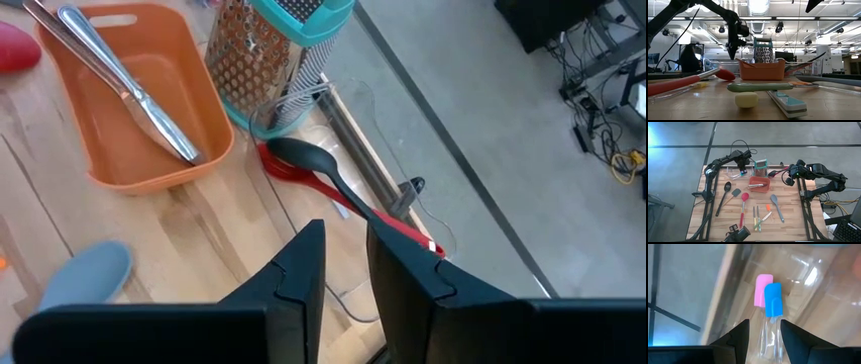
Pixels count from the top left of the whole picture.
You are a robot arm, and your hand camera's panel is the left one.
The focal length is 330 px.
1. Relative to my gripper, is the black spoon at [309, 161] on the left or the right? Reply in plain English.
Compared with the jaws, the black spoon at [309, 161] is off to the left.
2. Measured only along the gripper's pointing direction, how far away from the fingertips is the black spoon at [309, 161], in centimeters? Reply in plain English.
In the pointing direction, the distance still to close between the jaws and the black spoon at [309, 161] is 28.8 centimeters.
